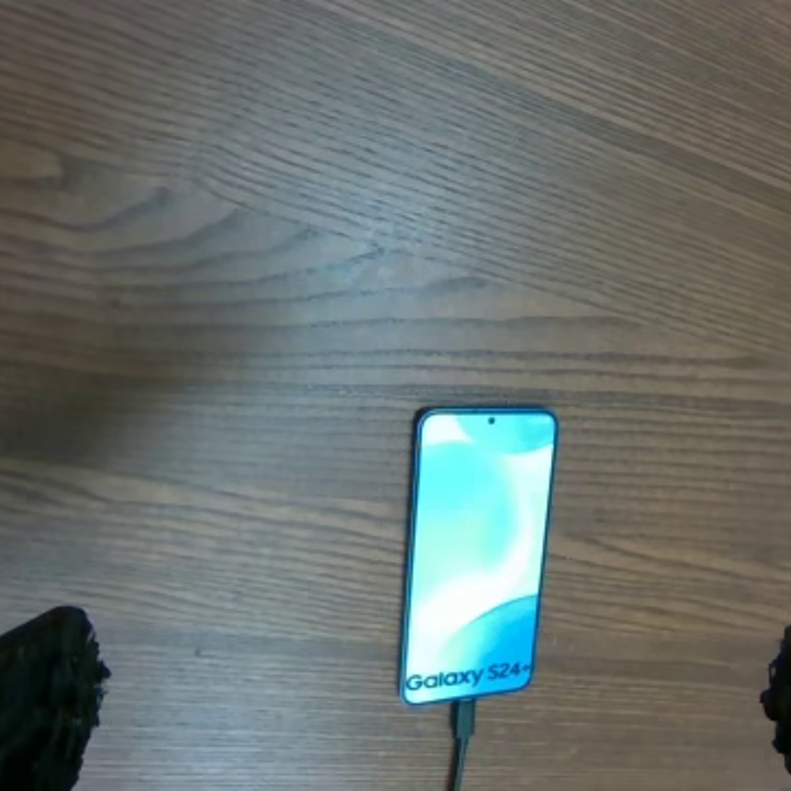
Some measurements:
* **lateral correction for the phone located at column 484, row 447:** right
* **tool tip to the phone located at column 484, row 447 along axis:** 0.239 metres
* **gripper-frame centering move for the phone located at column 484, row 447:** 0.017 metres to the right; 0.107 metres down
